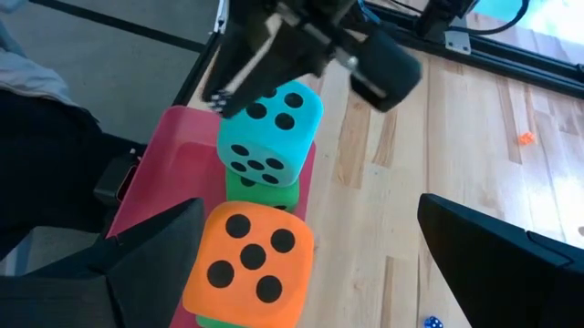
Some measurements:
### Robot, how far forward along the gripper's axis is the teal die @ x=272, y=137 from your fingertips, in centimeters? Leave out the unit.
14.0

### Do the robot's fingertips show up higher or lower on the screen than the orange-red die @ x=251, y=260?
higher

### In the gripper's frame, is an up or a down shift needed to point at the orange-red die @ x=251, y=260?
down

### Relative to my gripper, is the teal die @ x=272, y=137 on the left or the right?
left

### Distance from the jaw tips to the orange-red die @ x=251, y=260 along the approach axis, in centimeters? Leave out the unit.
6.5

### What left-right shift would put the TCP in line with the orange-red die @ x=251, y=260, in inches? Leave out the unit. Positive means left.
1.4

